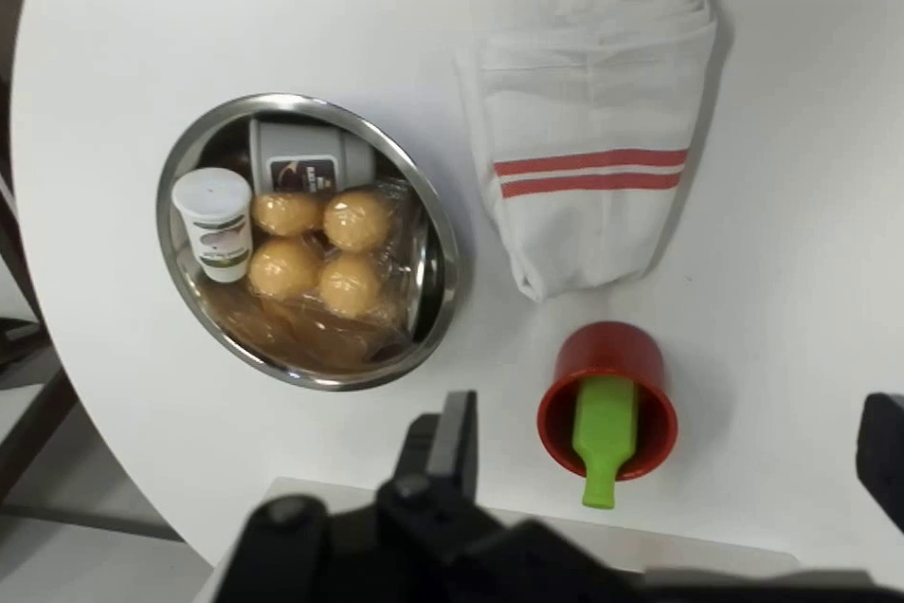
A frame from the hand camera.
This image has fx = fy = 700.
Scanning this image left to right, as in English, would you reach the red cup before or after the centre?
after
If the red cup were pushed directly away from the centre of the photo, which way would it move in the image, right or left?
right
